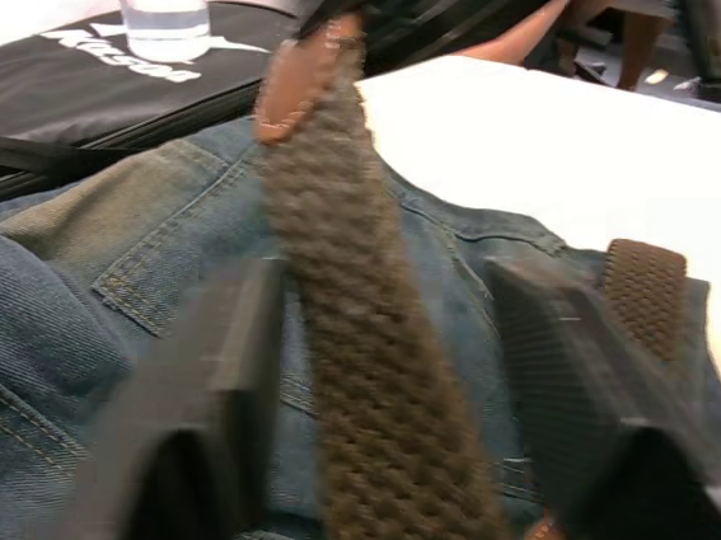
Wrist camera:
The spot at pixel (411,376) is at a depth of 7.7 centimetres.
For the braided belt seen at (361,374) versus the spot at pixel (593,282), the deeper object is the spot at pixel (593,282).
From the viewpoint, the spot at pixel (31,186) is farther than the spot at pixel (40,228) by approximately 13.7 centimetres.
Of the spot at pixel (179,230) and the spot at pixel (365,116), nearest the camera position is the spot at pixel (365,116).
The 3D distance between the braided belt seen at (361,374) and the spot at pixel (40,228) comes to 16.5 centimetres.
